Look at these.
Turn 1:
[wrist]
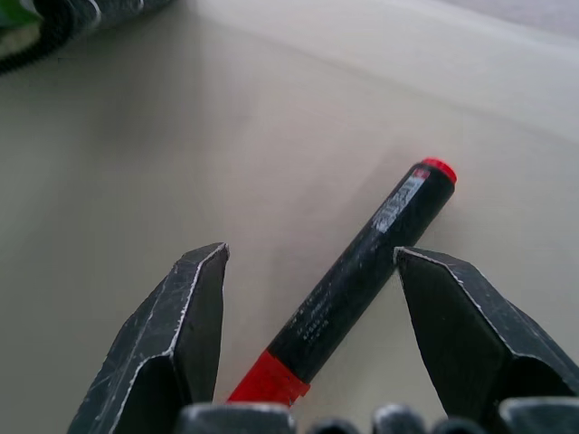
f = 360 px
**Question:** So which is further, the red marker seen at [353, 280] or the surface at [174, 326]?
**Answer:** the red marker seen at [353, 280]

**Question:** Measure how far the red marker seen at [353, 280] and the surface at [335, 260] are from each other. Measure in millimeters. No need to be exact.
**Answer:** ~18mm

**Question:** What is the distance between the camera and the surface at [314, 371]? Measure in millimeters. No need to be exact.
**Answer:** ~114mm

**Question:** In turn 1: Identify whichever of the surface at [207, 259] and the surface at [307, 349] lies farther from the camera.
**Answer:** the surface at [307, 349]

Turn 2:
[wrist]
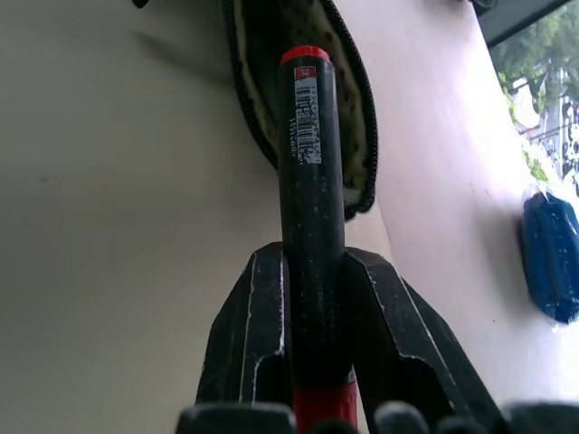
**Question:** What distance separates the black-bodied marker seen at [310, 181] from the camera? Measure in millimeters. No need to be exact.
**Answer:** ~94mm

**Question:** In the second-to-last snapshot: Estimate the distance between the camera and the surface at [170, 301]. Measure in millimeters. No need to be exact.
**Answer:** ~67mm

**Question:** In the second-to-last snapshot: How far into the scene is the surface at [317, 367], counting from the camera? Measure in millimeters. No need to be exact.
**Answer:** ~114mm

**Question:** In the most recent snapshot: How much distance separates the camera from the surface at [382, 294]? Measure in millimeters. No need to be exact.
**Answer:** ~69mm

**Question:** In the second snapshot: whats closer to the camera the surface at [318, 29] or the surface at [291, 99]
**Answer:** the surface at [291, 99]

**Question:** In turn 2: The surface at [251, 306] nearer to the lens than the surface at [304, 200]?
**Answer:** yes

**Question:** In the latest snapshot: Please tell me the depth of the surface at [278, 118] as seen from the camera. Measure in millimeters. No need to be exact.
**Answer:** ~104mm

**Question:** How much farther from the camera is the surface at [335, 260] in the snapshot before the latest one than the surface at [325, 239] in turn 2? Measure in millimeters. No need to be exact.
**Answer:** 48mm

